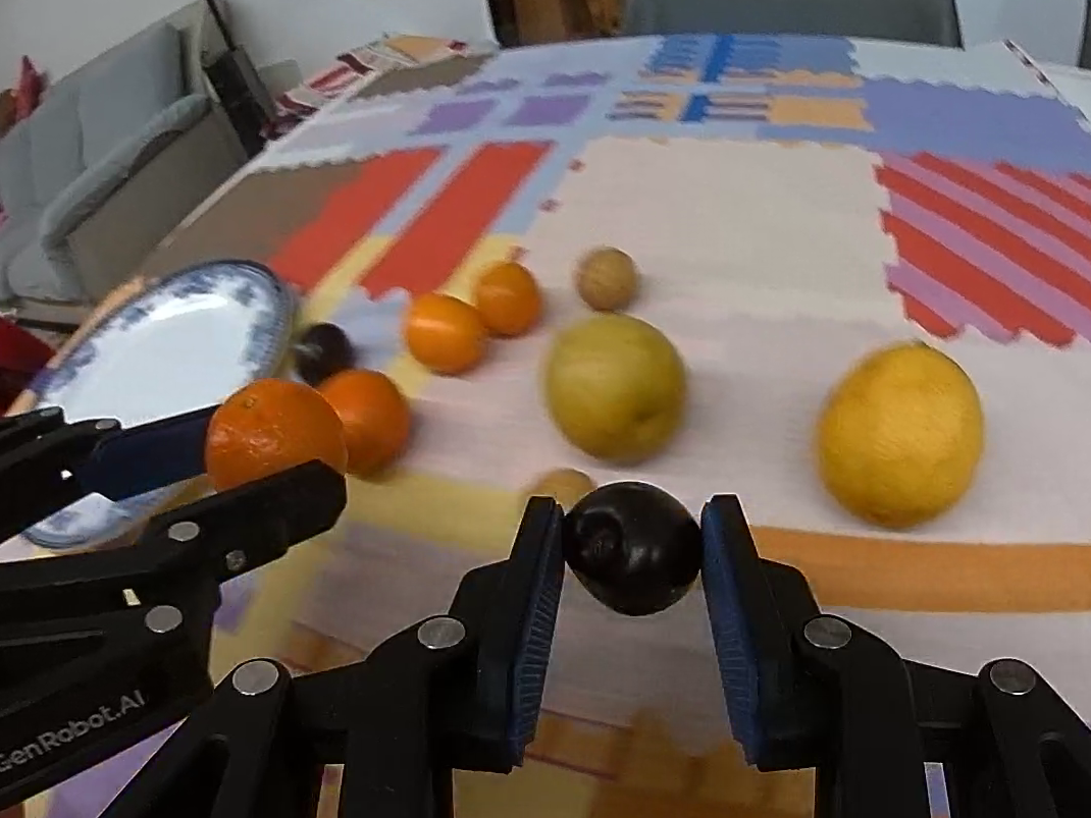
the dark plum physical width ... 25 millimetres
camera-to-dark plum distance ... 109 millimetres
